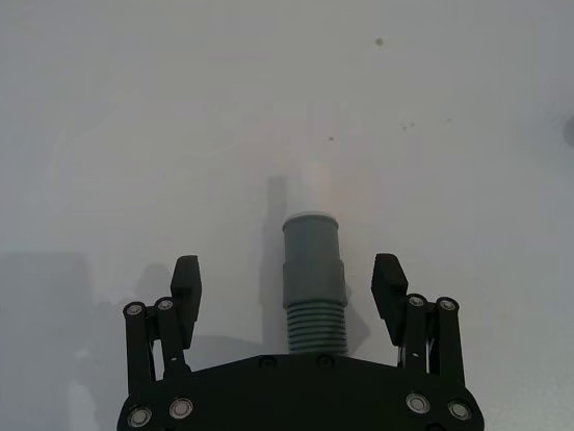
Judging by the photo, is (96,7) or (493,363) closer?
(493,363)

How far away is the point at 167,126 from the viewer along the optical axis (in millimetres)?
229

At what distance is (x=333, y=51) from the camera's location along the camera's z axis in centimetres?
26.5

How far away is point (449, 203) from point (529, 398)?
101mm

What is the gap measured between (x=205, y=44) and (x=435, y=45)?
153 millimetres

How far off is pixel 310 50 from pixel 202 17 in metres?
0.074

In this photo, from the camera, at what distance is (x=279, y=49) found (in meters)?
0.261

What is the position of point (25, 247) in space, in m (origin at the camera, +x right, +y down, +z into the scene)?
(-0.128, 0.015, 0.194)

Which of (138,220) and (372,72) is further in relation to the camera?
(372,72)

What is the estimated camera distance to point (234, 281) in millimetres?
199

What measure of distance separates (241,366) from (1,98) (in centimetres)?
22.0

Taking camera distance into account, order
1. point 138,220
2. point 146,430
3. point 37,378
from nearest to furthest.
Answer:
point 146,430, point 37,378, point 138,220

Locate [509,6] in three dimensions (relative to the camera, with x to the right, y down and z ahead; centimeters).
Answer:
(16.2, -15.2, 30.3)

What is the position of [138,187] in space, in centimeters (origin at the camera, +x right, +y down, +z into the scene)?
(-7.8, -1.4, 21.2)

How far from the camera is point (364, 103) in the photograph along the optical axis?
9.89 inches

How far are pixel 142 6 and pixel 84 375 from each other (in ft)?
0.741

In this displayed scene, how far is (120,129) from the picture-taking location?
0.225 m

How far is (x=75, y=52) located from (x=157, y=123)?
0.244ft

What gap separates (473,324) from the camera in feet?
0.655

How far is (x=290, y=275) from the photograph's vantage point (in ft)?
0.579

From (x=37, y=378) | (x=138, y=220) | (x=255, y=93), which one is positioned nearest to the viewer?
(x=37, y=378)

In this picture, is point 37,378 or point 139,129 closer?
point 37,378

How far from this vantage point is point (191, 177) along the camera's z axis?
21.8 centimetres
